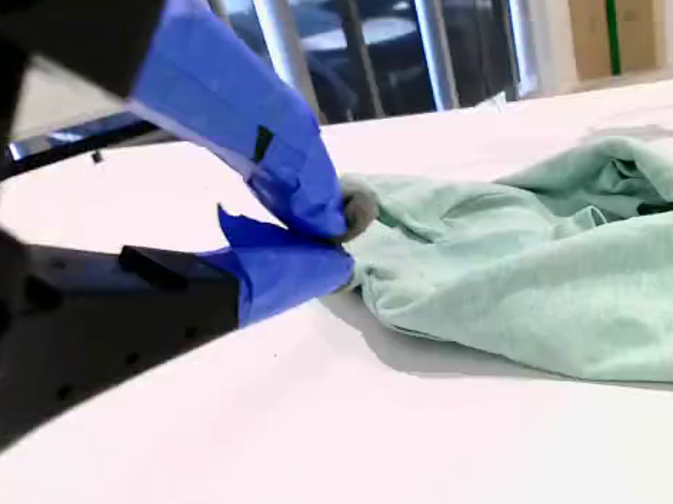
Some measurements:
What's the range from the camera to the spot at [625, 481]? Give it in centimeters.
13.6 centimeters
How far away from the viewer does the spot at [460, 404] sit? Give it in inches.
7.2 inches
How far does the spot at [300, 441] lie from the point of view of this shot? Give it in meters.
0.188 meters
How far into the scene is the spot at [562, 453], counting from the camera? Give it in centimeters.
15.0 centimeters
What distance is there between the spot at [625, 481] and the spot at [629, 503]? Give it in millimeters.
7 millimeters
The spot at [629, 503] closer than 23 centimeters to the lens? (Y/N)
Y
